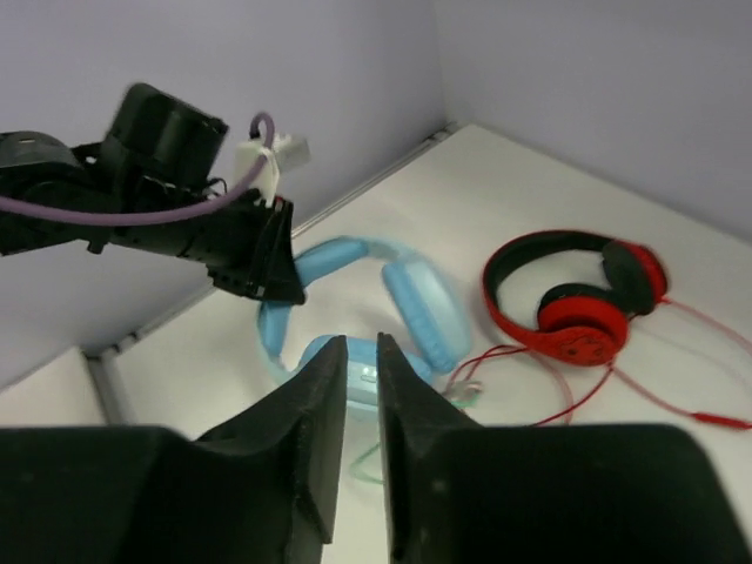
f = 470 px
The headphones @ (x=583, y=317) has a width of 176 millimeters.
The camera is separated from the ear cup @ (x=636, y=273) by 472 millimeters.
